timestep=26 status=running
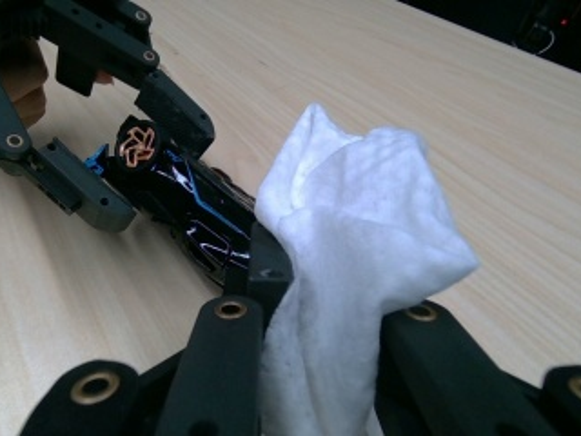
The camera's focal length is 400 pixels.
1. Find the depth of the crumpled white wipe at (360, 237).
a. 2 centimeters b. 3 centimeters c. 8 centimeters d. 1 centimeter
c. 8 centimeters
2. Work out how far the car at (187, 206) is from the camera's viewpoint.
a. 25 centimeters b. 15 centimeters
b. 15 centimeters
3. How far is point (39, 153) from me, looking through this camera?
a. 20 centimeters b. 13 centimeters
b. 13 centimeters
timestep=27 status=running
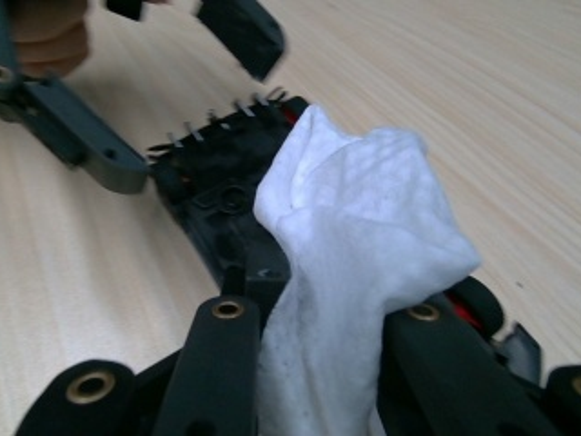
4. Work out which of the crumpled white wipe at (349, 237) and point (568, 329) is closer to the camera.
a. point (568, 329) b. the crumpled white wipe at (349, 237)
b. the crumpled white wipe at (349, 237)
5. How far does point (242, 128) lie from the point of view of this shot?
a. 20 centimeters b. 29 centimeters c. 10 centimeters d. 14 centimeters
d. 14 centimeters
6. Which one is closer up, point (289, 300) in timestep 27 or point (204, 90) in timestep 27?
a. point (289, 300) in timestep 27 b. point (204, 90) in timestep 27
a. point (289, 300) in timestep 27
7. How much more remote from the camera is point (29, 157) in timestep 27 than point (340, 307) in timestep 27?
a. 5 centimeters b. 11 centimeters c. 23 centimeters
b. 11 centimeters
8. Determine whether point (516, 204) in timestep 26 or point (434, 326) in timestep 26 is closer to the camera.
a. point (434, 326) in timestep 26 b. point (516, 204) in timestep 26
a. point (434, 326) in timestep 26
